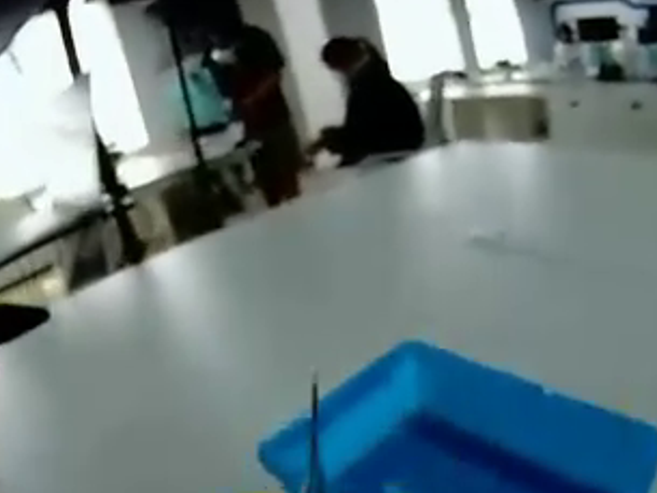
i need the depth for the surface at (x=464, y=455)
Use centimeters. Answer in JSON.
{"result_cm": 23.9}
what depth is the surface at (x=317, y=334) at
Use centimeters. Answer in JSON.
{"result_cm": 41.4}
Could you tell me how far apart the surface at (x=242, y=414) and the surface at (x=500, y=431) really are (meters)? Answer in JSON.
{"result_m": 0.189}
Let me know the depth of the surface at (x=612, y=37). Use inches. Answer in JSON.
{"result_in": 164.5}
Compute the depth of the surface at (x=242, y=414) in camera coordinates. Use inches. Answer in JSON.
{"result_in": 12.7}
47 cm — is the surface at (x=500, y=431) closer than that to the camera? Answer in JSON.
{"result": true}
